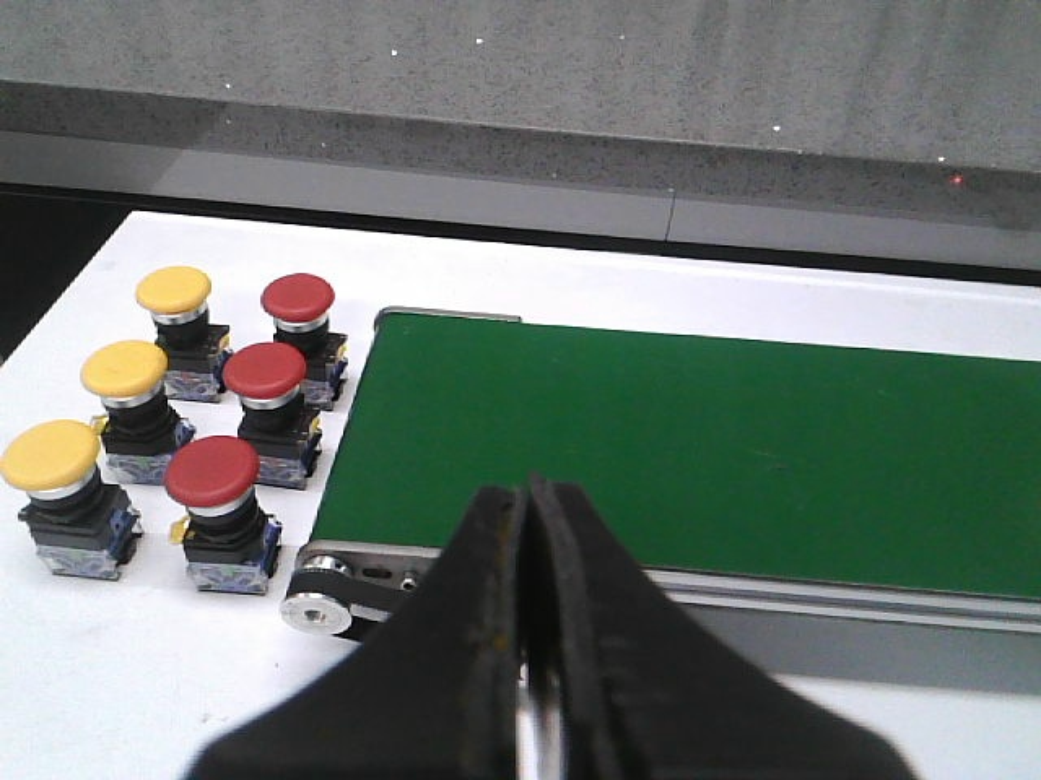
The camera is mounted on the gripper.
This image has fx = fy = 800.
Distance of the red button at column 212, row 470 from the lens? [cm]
34.0
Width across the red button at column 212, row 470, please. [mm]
37
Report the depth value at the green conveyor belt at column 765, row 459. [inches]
14.4
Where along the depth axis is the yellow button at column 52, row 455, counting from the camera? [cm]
34.0
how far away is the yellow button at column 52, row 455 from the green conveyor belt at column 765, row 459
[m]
0.311
